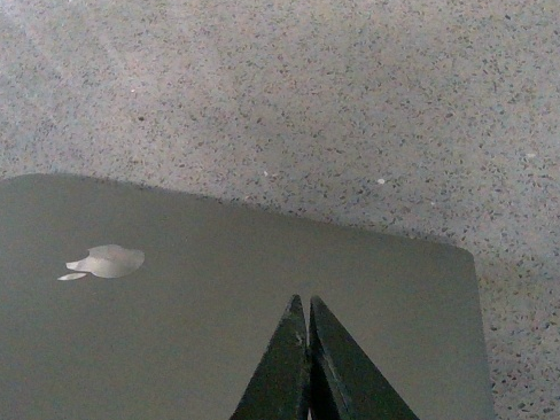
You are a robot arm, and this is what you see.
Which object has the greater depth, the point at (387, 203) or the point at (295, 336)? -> The point at (387, 203)
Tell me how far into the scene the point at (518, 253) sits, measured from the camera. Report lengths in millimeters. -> 251 millimeters
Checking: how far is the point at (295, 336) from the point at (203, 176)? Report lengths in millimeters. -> 239 millimeters
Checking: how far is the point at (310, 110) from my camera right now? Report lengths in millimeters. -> 313 millimeters
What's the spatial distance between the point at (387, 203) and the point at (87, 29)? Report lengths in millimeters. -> 308 millimeters
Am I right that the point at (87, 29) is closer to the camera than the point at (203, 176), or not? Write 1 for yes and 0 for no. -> 0
